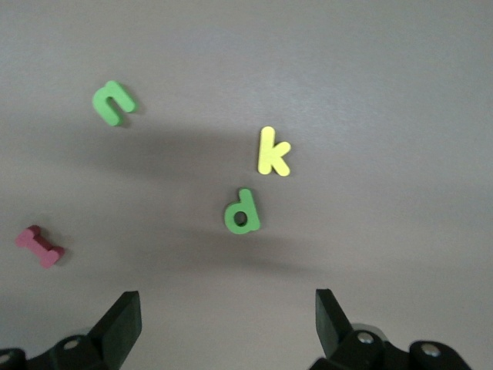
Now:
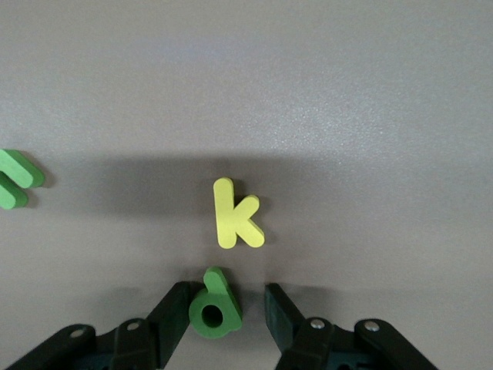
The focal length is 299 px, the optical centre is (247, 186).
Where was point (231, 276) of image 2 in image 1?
[261, 194]
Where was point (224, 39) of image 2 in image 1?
[284, 30]
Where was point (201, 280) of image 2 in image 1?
[240, 195]
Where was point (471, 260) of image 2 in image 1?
[415, 204]
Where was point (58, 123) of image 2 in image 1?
[155, 69]
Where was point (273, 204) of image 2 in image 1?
[297, 150]
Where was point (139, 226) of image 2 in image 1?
[202, 151]
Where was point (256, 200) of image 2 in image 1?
[289, 144]
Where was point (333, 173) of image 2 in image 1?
[340, 134]
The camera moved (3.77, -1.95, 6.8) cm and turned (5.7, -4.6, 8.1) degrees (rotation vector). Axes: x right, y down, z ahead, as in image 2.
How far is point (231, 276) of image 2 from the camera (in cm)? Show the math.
Match in image 1: (261, 194)
Lens distortion: small
With the camera's turn undone = (261, 194) rotated by (-5.7, 4.6, -8.1) degrees = (288, 220)
Parallax in x = 288 - 231 = 57 px
Pixels from centre = 288 - 247 = 41 px
Depth = (focal length * move right - pixels from centre * move ahead) / parallax = (299 * 3.77 - 41 * 6.8) / 57 = (1127.23 - 278.8) / 57 = 848.43 / 57 = 14.9 cm
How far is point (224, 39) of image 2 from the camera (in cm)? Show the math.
Match in image 1: (284, 30)
Lens distortion: small
With the camera's turn undone = (284, 30) rotated by (-5.7, 4.6, -8.1) degrees = (287, 60)
Parallax in x = 287 - 224 = 63 px
Pixels from centre = 287 - 247 = 40 px
Depth = (focal length * move right - pixels from centre * move ahead) / parallax = (299 * 3.77 - 40 * 6.8) / 63 = (1127.23 - 272) / 63 = 855.23 / 63 = 13.6 cm
